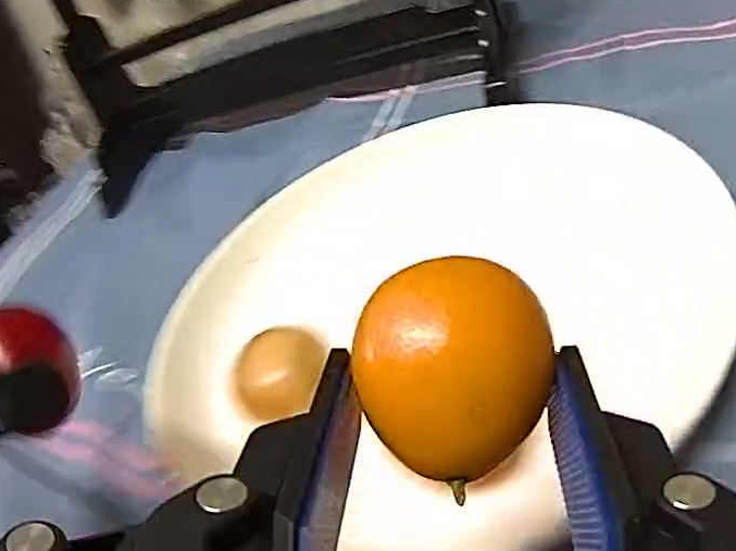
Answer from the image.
An instruction says 'move ___ from the orange fruit at <452, 363> to reach the pale round fruit at <278, 370>' in the camera's view. Which word would make it wrong, left or right?
Answer:
Right.
Which side of the white plate at <640, 184> do I nudge, right or left, so it ends up farther from the middle of the image?
Answer:
Left.
A person facing toward the camera: which side of the pale round fruit at <278, 370> is the orange fruit at <452, 363> on for them, right or left?
Answer:
Left.
